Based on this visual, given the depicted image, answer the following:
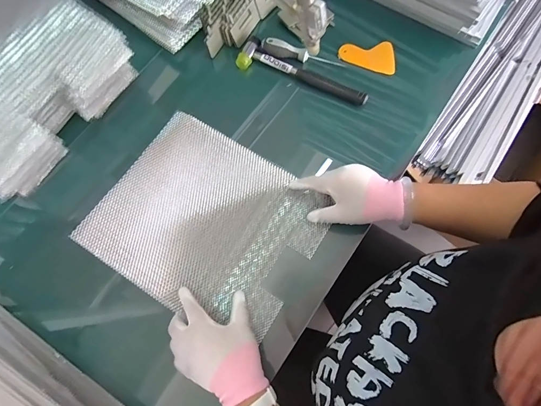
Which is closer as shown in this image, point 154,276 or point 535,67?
point 154,276

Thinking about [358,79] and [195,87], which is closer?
[358,79]

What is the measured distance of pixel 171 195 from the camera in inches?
20.54

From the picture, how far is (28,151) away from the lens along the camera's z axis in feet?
1.45

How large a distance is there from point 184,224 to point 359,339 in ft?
1.04

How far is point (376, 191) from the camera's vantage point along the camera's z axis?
1.450ft

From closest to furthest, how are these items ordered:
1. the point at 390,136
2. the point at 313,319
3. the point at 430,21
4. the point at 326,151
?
the point at 430,21 → the point at 313,319 → the point at 390,136 → the point at 326,151

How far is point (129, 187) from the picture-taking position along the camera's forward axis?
0.52 meters

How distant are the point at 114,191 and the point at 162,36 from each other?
0.989ft

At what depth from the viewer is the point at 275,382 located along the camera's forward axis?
62.6 centimetres

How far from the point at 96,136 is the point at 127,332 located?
644 mm

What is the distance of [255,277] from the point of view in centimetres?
48.5

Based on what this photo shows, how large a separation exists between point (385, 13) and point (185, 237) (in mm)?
582

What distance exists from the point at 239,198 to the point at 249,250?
0.09 m

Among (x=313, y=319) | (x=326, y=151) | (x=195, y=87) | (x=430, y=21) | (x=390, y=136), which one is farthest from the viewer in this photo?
(x=326, y=151)

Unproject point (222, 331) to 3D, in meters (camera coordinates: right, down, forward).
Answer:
(-0.062, 0.169, 0.414)

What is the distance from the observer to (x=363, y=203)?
17.55 inches

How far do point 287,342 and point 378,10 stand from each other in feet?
2.34

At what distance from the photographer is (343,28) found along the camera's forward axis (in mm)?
699

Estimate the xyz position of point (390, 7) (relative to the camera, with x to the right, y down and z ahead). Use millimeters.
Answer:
(232, -379, 611)

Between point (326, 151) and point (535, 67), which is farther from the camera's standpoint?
point (326, 151)

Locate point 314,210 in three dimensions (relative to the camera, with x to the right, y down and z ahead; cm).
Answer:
(6.8, 1.2, 48.6)

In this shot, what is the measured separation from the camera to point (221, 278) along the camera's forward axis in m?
0.48
